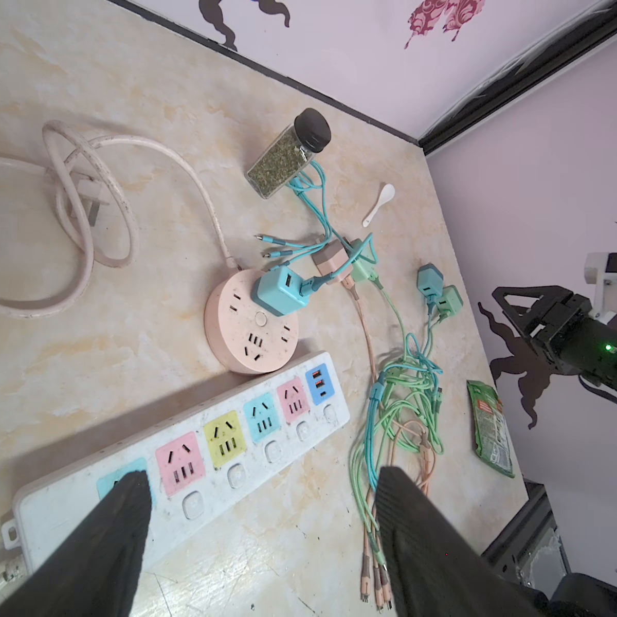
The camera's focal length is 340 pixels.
Suppose the robot spins its wrist half a turn around the camera's viewing axis. Would the power strip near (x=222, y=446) then appear left or right of the plug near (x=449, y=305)? Answer in JSON.

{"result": "right"}

Reading the picture like a line of English text, which of the plug or the spice jar would you reach first? Answer in JSON.

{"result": "the spice jar"}

If this picture were rotated 90 degrees clockwise, which of the spice jar or the power strip would be further left? Answer in JSON.

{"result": "the power strip"}

Leaving out the nearer of the spice jar and the plug to the camera, is the spice jar the one left? Answer in JSON.

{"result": "no"}

